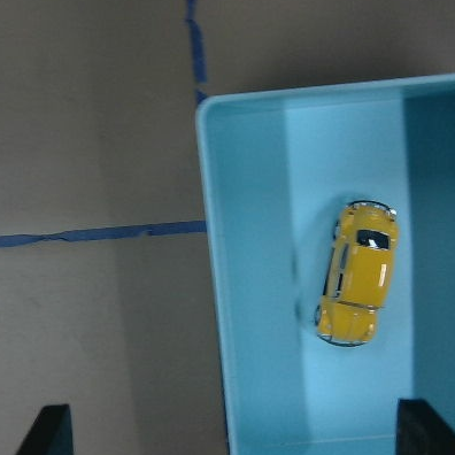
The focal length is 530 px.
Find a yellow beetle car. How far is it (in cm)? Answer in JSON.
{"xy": [365, 233], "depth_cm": 41.6}
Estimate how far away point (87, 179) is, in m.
0.449
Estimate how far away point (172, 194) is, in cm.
44.8
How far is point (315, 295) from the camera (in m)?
0.458
